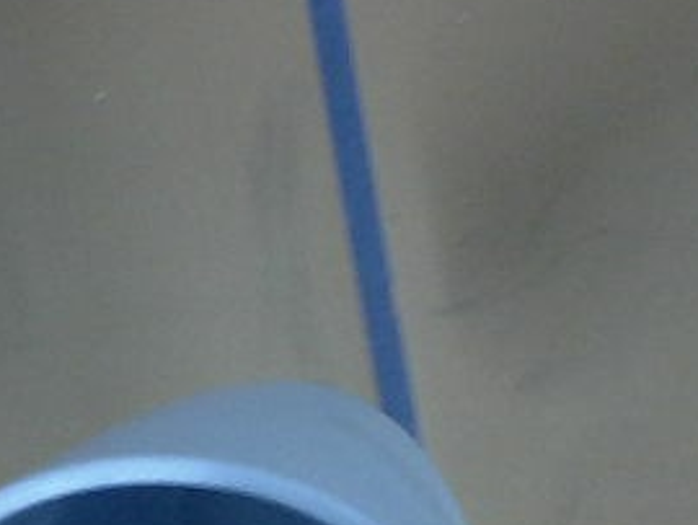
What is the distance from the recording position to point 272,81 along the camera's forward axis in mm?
330

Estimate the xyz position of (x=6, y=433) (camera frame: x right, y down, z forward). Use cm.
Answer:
(-9.7, 4.8, 34.6)

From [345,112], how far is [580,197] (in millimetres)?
68

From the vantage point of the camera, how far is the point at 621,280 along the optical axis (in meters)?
0.329

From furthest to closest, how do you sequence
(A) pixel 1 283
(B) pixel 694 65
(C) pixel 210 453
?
(A) pixel 1 283 > (B) pixel 694 65 > (C) pixel 210 453

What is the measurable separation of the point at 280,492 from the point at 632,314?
211mm

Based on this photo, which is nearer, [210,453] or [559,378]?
[210,453]

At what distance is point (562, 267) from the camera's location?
32.9 cm

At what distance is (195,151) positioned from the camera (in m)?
0.333

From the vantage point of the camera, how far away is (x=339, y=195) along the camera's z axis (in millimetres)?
332

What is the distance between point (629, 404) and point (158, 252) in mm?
138

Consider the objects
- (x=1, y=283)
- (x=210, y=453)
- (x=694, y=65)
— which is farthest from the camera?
(x=1, y=283)

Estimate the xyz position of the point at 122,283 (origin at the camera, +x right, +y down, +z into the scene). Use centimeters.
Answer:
(-6.3, 0.6, 33.9)

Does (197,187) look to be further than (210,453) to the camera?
Yes

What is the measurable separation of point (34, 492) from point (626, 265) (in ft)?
0.724

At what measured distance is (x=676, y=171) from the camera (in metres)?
0.324

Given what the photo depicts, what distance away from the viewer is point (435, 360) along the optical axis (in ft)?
1.099

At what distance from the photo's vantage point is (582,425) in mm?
334

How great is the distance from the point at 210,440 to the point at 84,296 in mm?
193

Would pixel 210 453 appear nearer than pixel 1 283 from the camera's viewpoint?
Yes

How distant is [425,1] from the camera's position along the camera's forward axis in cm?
32.4

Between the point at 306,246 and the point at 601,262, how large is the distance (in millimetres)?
81

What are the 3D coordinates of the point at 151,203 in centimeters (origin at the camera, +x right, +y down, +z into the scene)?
(-5.5, -1.6, 33.6)
